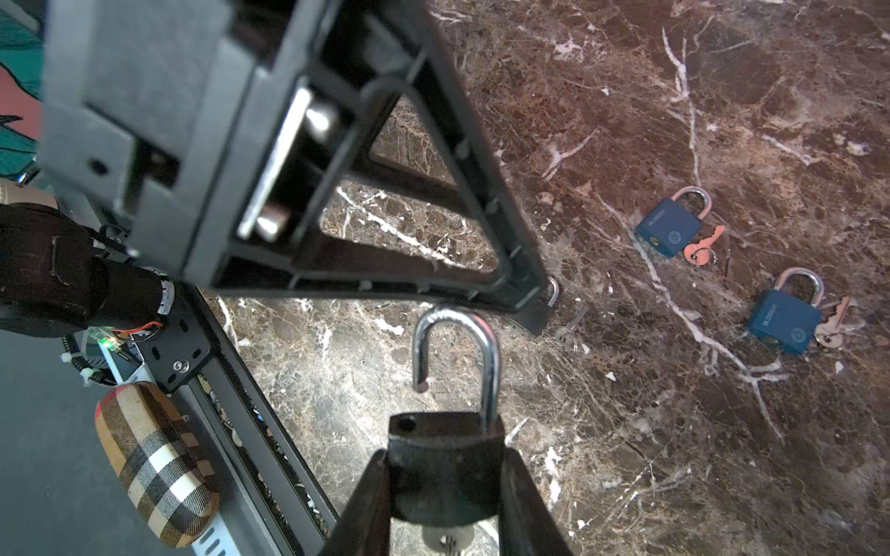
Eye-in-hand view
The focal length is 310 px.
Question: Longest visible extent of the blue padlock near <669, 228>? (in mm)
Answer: About 67 millimeters

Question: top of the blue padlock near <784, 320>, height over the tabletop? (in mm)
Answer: About 16 millimeters

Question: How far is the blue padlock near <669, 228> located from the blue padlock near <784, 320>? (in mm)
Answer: About 102 millimeters

